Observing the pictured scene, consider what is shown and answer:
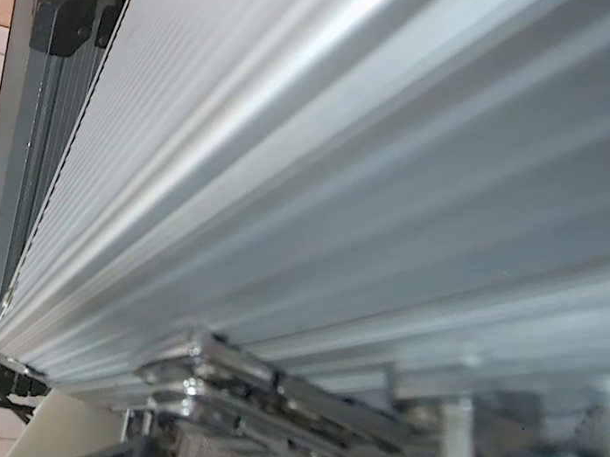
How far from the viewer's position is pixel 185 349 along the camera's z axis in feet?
0.290

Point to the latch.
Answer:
(242, 395)

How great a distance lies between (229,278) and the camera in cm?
7.3

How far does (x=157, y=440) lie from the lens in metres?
0.108

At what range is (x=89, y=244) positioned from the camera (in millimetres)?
82

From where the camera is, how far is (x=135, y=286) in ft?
0.273
